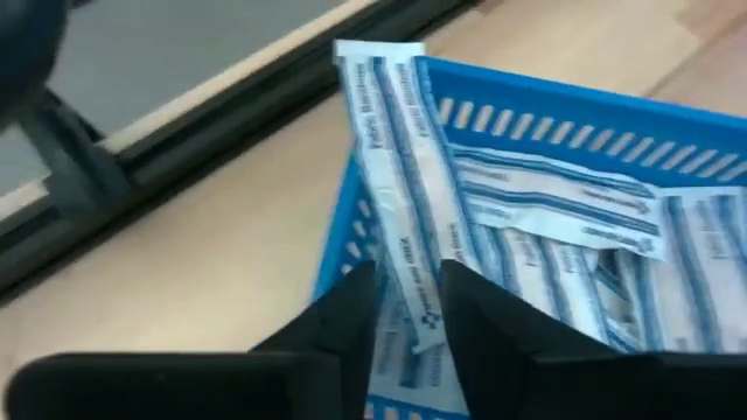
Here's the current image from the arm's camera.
If the photo were mistakenly rotated 180 degrees and then flipped left-to-right, which side of centre would the narrow white strip packet @ (585, 208) be on, left or right? Answer: Right
If the gripper and the narrow white strip packet @ (585, 208) were listed in the camera's left-to-right order, would the narrow white strip packet @ (585, 208) come first? Answer: No
